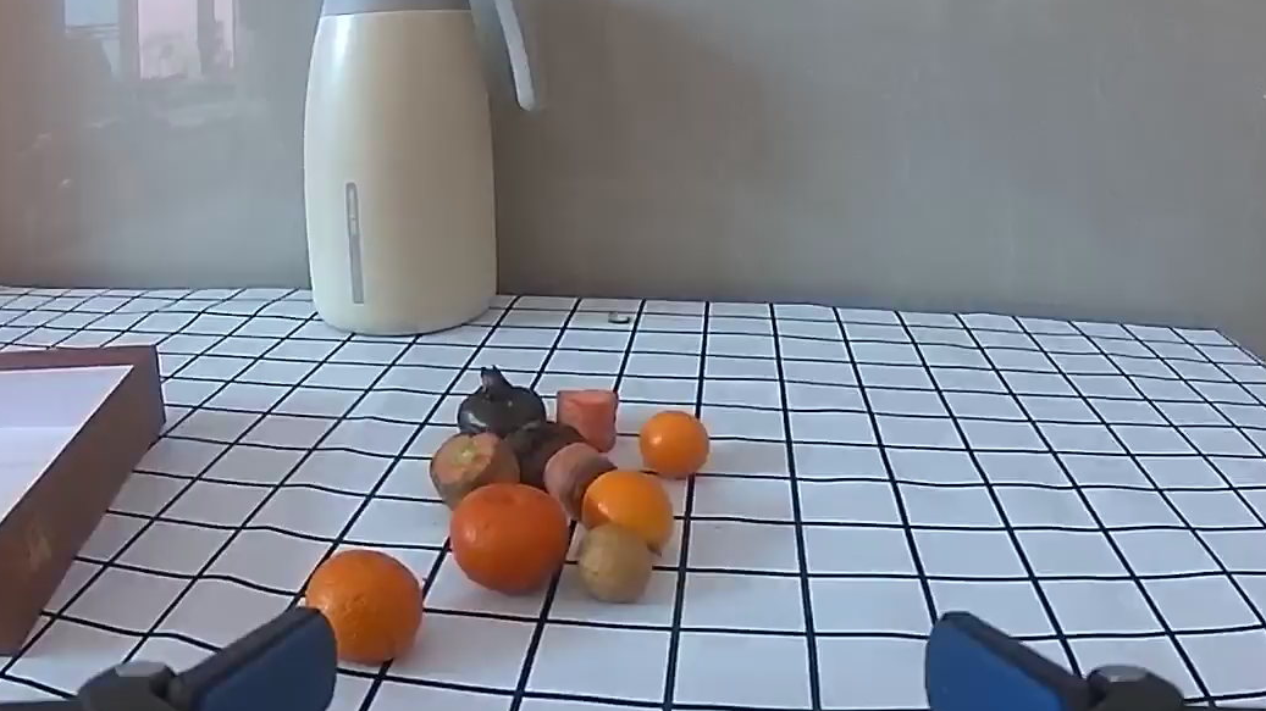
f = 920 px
1. The brownish-green fruit near (612,562) is the destination. Which way should the cream thermos jug be pushed: left or right?
[1] right
[2] left
1
2. Is the brownish-green fruit near (612,562) too wide to go between the gripper's fingers at their full opening of 6 cm?
[1] No
[2] Yes
1
3. If the cream thermos jug stays put, does the brownish-green fruit near (612,562) need a nudge closer to the camera or farther from the camera to meet it?
[1] closer
[2] farther
2
4. In the image, to move the cream thermos jug to the brownish-green fruit near (612,562), is the direction down or up?
[1] up
[2] down
2
